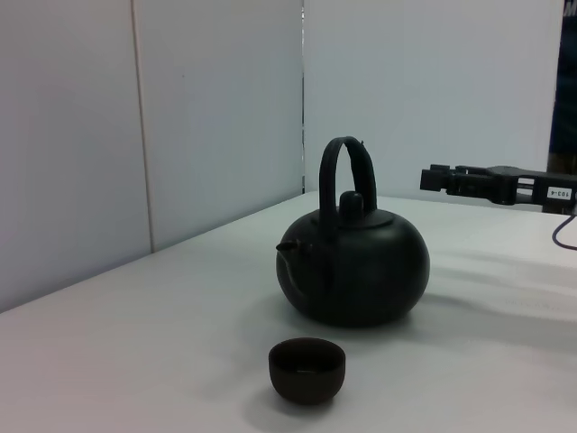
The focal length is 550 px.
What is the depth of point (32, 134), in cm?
52.0
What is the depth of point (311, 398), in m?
0.35
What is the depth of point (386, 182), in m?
0.95
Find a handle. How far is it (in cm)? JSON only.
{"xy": [361, 164], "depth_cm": 49.3}
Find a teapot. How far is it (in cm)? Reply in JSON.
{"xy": [353, 259], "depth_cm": 43.2}
